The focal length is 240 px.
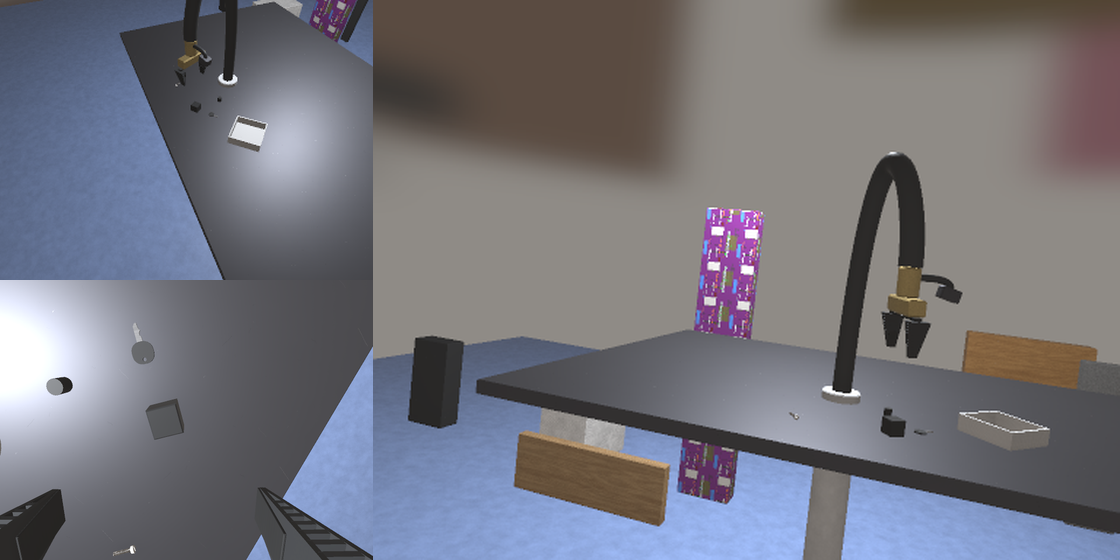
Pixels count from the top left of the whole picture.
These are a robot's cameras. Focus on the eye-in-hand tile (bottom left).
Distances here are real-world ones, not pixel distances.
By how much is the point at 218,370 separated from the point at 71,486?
0.737ft

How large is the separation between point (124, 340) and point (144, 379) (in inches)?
1.81

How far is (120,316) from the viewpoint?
245 mm

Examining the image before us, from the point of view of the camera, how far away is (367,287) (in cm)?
23.8

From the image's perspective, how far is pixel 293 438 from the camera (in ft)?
0.911

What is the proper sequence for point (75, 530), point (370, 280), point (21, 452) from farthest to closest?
1. point (75, 530)
2. point (21, 452)
3. point (370, 280)

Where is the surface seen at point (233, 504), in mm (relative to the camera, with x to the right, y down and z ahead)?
(59, 105, 300)

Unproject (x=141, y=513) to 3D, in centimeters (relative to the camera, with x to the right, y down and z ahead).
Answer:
(-5.7, 11.8, 30.4)

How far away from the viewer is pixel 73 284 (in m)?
0.238

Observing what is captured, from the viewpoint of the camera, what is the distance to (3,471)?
0.951 feet

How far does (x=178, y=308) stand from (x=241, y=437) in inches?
6.14

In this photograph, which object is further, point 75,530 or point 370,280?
point 75,530

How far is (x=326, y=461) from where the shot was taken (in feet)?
4.298

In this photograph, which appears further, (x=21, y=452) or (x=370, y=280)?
(x=21, y=452)

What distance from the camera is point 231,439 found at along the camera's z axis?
278 millimetres

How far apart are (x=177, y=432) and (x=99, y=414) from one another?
9.6cm

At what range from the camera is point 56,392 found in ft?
0.801
